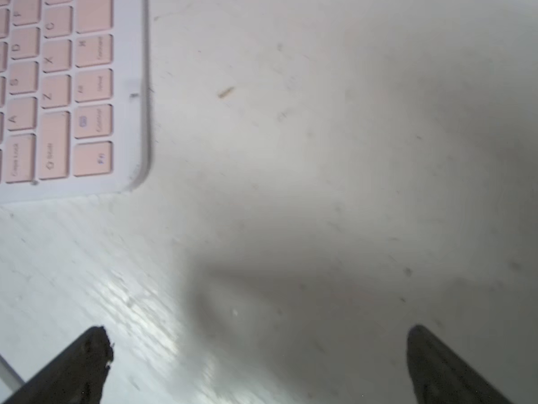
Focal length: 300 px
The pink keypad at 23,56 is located 16.6 cm from the end effector's fingertips.
